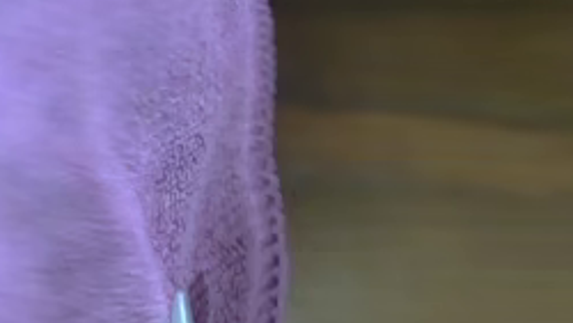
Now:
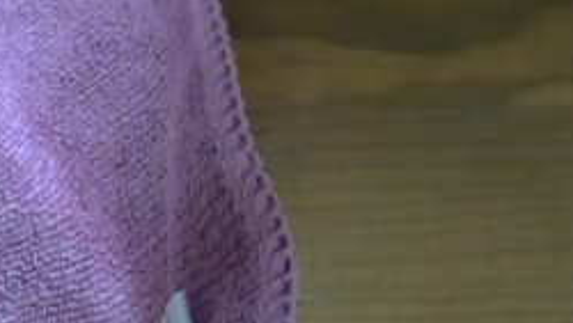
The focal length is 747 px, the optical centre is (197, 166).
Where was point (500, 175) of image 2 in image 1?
out of view
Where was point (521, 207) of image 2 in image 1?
out of view
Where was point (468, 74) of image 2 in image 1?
out of view
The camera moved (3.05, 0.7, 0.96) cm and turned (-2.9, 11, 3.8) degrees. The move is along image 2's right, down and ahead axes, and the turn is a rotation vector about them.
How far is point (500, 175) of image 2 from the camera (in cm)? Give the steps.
In image 1: out of view, so can't triangulate
Depth: about 18.8 cm
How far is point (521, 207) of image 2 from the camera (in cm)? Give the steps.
In image 1: out of view, so can't triangulate
Depth: about 18.8 cm
